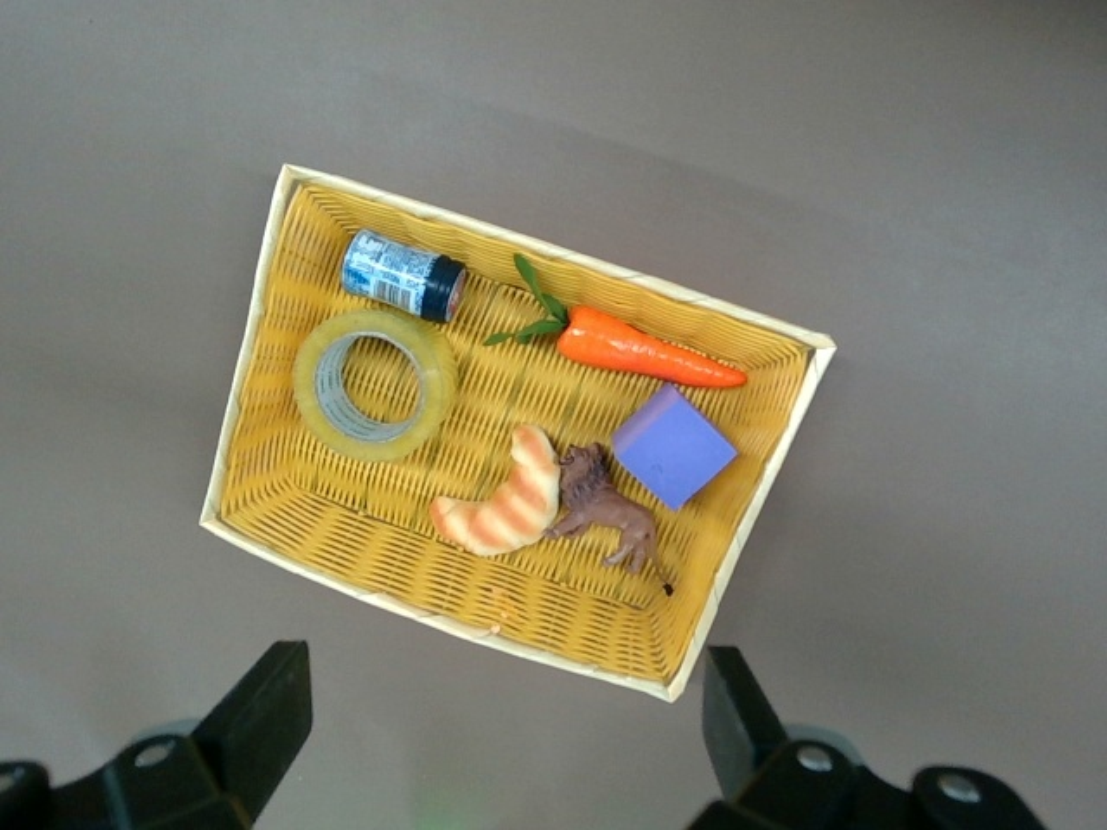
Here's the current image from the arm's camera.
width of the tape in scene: 12 cm
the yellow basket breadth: 38 cm
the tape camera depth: 50 cm
